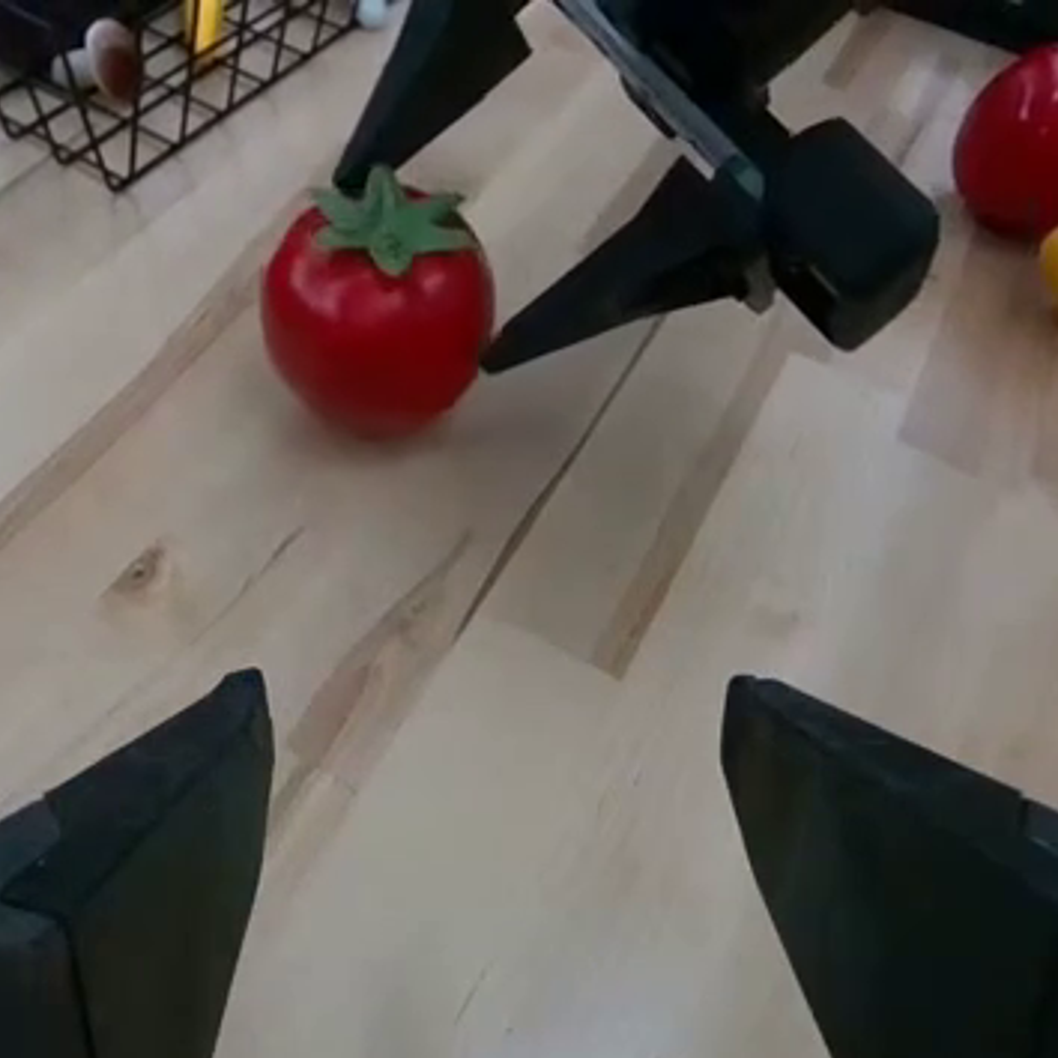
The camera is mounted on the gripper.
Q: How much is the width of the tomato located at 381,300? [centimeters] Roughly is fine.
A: Looks like 6 cm.
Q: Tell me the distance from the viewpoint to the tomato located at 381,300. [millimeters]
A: It's about 256 mm away.
